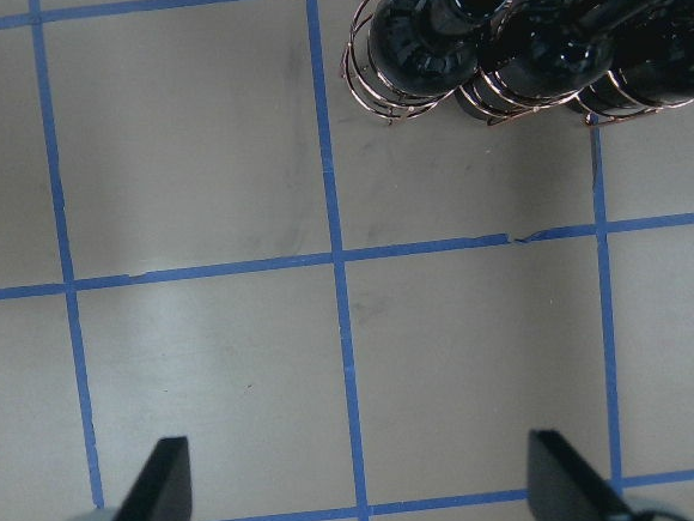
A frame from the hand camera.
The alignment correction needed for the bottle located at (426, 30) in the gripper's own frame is 0.048 m right and 0.158 m up.
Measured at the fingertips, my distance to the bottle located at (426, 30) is 0.224 m.
